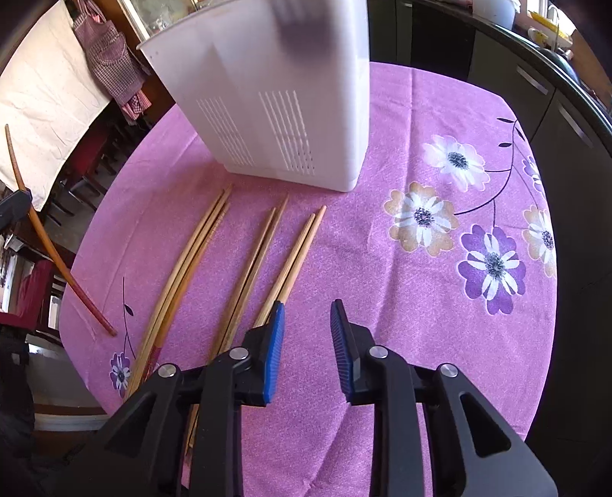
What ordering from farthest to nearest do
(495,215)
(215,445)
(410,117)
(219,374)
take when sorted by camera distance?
1. (410,117)
2. (495,215)
3. (219,374)
4. (215,445)

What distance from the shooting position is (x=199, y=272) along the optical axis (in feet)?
0.606

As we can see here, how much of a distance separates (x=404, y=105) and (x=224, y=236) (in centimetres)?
24.8

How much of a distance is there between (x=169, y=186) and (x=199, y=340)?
0.181 metres

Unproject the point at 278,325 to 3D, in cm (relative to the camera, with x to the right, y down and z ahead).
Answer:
(-1.1, 3.2, 10.1)

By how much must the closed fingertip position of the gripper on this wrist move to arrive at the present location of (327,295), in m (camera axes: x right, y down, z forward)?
(0.015, -0.007, 0.029)

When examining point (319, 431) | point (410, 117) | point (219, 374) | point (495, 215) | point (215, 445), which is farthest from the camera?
point (410, 117)

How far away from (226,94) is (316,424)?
22.0 centimetres

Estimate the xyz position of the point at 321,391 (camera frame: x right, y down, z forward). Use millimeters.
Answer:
(11, 90, 134)

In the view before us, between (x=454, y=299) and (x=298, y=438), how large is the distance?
0.144m

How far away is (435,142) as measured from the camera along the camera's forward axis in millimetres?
193

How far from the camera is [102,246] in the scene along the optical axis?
0.231m

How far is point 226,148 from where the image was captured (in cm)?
17.8

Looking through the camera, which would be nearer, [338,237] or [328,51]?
[328,51]

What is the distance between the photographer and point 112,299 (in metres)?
0.195

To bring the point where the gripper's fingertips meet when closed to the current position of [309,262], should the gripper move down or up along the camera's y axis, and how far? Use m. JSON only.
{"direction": "up", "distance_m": 0.029}

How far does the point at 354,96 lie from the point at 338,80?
0.015 meters

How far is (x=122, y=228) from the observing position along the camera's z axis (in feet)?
0.763

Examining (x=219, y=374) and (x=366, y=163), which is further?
(x=366, y=163)

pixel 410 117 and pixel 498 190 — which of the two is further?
pixel 410 117

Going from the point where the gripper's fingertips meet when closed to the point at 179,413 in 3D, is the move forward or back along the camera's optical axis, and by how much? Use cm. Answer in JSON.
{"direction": "back", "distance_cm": 7.5}

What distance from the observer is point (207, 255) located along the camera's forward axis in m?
0.189

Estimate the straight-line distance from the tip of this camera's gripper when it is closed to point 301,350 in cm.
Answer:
3.4

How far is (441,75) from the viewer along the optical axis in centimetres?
24.6

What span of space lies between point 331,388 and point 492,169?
247 mm

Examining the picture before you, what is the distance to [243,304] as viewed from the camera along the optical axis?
0.541ft

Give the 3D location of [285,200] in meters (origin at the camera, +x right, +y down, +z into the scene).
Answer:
(-0.015, -0.042, 0.190)
